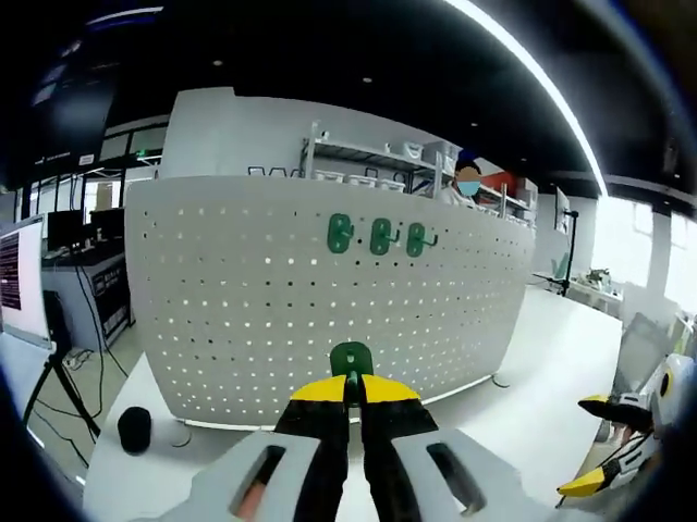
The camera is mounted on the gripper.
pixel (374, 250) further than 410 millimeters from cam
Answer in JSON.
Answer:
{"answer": false}
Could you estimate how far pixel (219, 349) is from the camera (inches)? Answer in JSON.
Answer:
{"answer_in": 9.6}
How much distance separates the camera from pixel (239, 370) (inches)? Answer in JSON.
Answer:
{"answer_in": 10.1}
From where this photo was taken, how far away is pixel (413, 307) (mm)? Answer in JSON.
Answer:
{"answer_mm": 315}
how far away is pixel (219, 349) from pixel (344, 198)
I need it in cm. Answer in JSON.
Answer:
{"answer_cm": 24.0}
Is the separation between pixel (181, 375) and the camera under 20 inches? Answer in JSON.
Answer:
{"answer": true}
